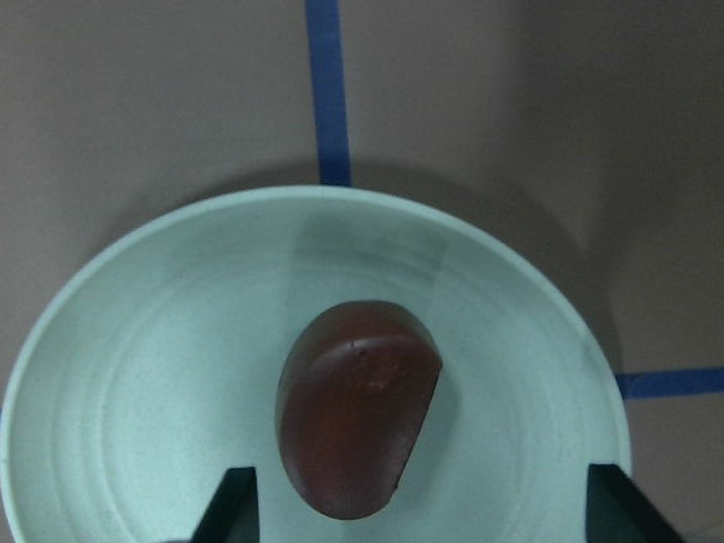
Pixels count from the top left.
From the viewpoint of this photo, the spot at column 185, row 511 is twenty-two centimetres away.
From where the picture was taken, the spot at column 56, row 66 is about eighteen centimetres away.
The z-distance from the camera to the spot at column 47, row 90 is eighteen centimetres.
In the real scene, the spot at column 137, row 252 and the spot at column 297, row 22 are separated by eight centimetres, point to point.
In this image, the depth of the spot at column 297, row 22 is roughly eighteen centimetres.
The estimated distance from the spot at column 648, row 101 to the spot at column 47, row 90 is eighteen centimetres.
